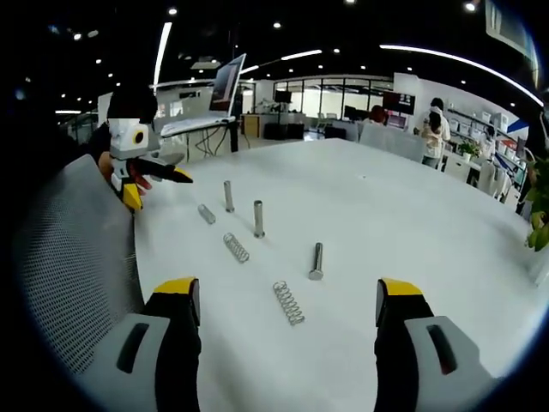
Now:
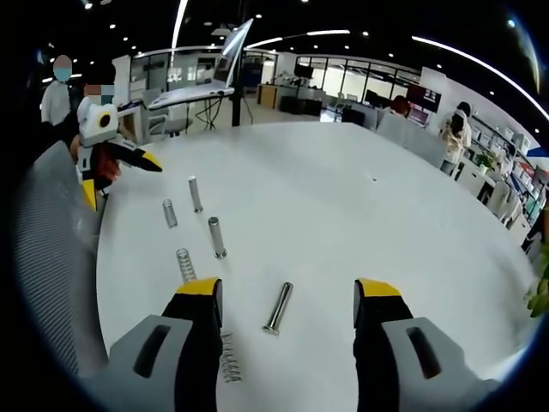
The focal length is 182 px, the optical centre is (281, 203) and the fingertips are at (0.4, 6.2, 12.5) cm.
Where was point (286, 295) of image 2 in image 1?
[319, 251]
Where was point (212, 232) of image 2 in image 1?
[256, 213]
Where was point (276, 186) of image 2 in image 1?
[287, 189]
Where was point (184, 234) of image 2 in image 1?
[223, 227]
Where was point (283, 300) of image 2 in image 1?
[318, 254]
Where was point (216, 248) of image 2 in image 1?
[257, 230]
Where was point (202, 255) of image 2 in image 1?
[244, 238]
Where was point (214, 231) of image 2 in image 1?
[258, 212]
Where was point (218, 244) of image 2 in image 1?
[259, 225]
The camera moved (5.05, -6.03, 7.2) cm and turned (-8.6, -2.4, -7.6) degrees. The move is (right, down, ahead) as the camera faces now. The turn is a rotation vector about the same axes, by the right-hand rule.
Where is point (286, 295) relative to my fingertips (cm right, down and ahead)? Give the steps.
Same point in image 1: (319, 251)
Lens distortion: too large to triangulate
Estimated depth ≈ 17.4 cm
Right of the camera ≈ 0.5 cm
Down from the camera ≈ 9.7 cm
Offset = (right, down, depth) - fingertips = (0.5, 9.7, 17.4) - (0.4, 6.2, 12.5) = (0.1, 3.5, 4.9) cm
If I closed now, would that point be between the fingertips? no
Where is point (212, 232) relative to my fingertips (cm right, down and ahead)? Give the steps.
Same point in image 1: (256, 213)
Lens distortion: too large to triangulate
Estimated depth ≈ 17.6 cm
Right of the camera ≈ -7.1 cm
Down from the camera ≈ 2.9 cm
Offset = (right, down, depth) - fingertips = (-7.1, 2.9, 17.6) - (0.4, 6.2, 12.5) = (-7.5, -3.3, 5.1) cm
If I closed now, would that point be between the fingertips? no
